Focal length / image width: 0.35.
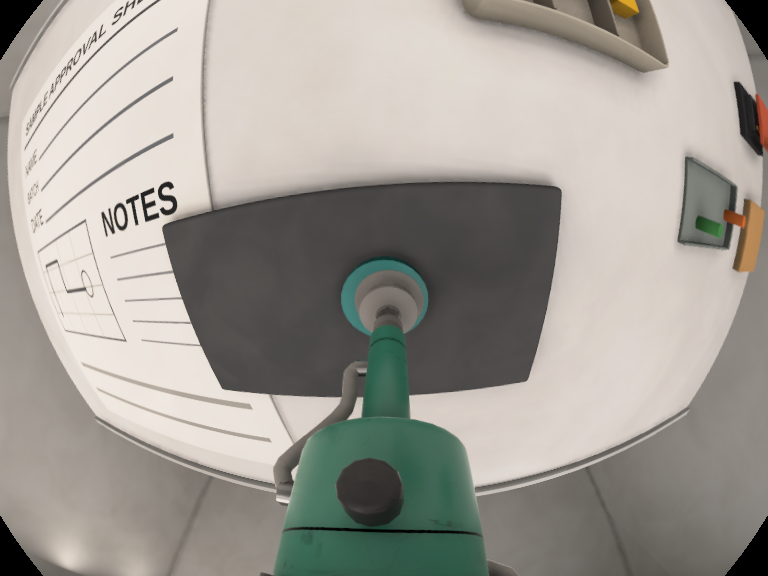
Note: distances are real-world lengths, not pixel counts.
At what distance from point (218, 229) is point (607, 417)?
1.698 feet

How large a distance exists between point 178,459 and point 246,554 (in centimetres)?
190.2

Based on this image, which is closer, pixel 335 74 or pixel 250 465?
pixel 335 74

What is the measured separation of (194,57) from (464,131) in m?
0.214

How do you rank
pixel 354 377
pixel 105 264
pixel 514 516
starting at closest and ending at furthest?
pixel 354 377, pixel 105 264, pixel 514 516

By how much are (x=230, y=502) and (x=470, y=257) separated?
2660 millimetres

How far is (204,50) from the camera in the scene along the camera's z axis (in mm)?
114

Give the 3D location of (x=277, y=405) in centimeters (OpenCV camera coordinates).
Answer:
(-11.3, 12.5, 25.3)

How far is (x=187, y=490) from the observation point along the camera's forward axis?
1.357 meters

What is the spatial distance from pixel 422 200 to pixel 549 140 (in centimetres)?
10.6

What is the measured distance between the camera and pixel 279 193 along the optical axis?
0.166 m

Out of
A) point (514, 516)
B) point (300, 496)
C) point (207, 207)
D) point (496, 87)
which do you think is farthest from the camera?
point (514, 516)

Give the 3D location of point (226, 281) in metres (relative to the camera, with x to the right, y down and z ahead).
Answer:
(-0.117, -0.005, 0.176)

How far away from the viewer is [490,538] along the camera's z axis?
4.022 feet

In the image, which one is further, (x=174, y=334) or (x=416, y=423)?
(x=174, y=334)

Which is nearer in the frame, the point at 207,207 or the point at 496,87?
the point at 496,87

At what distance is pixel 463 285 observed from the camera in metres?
0.174

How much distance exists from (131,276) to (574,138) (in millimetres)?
416

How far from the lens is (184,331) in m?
0.215

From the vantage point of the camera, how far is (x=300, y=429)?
26.9cm

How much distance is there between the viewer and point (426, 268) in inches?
6.68

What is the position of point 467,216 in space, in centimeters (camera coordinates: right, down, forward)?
(5.1, -4.4, 15.5)

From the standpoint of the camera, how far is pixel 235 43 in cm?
11.6
